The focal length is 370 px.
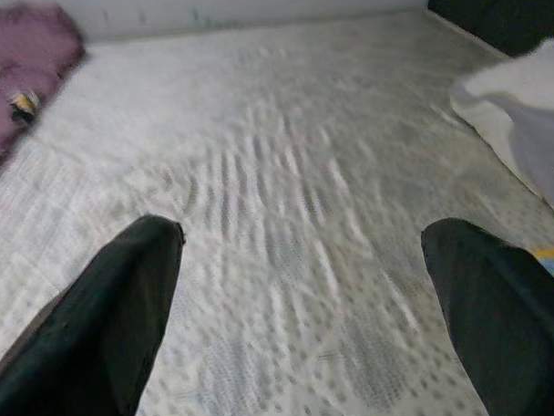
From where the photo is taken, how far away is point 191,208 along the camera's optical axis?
0.605 m

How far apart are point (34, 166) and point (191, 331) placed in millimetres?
536

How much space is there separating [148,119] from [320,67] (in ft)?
1.568

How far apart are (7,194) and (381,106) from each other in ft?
2.512

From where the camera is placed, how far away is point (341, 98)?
34.15 inches

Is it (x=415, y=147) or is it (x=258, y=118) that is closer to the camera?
(x=415, y=147)

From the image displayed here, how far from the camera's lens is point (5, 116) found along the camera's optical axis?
84.9cm

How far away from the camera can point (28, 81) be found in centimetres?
98.3

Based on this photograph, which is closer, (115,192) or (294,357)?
(294,357)

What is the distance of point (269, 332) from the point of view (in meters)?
0.431

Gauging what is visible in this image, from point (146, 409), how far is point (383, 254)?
339mm

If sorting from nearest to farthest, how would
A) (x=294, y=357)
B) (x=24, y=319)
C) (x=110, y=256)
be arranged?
(x=110, y=256) < (x=294, y=357) < (x=24, y=319)

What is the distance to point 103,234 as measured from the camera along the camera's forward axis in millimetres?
575

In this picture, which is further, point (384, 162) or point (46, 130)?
point (46, 130)

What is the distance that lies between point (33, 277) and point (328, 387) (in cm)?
42.7

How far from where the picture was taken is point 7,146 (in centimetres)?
77.9

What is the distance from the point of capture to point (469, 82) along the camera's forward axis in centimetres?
71.5

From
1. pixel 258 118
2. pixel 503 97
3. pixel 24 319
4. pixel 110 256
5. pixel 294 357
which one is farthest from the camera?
pixel 258 118

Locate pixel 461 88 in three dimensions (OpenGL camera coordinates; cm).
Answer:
(36.3, 23.6, -72.9)

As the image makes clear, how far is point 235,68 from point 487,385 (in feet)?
3.489

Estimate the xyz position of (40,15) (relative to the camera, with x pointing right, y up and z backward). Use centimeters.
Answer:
(-75.5, 61.3, -117.8)

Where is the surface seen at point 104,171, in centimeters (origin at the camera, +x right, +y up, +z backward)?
(-33.0, 7.0, -70.6)

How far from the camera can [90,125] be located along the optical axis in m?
0.847
